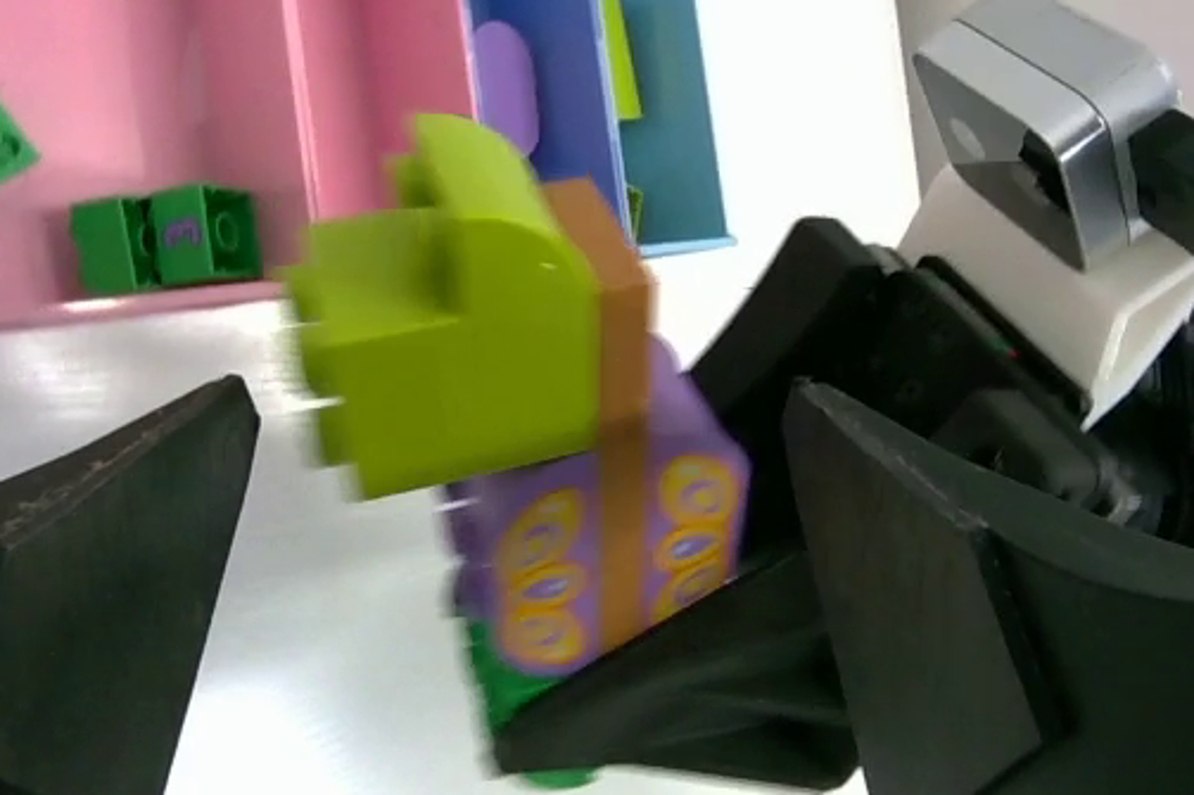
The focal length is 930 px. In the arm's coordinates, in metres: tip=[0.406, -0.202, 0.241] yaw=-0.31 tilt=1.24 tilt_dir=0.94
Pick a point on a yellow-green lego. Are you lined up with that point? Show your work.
Yellow-green lego: at (449, 307)
Spot straight below the gripper: (515, 401)
Offset right in the image ~ -0.021 m
Offset up in the image ~ 0.010 m
Image right, in the arm's axes = (cos(yaw), sin(yaw)) = (cos(-0.31), sin(-0.31)) = (0.952, -0.305)
Image up, in the arm's axes = (-sin(yaw), cos(yaw)) = (0.305, 0.952)
Move = offset right * image right + offset up * image up = -0.021 * (0.952, -0.305) + 0.010 * (0.305, 0.952) = (-0.017, 0.016) m
New position = tip + move = (0.406, -0.202) + (-0.017, 0.016) = (0.389, -0.186) m
Length of the move = sqrt((-0.017)**2 + 0.016**2) = 0.023 m
Lined up (within 0.02 m)? 0.023 >= 0.02, so no
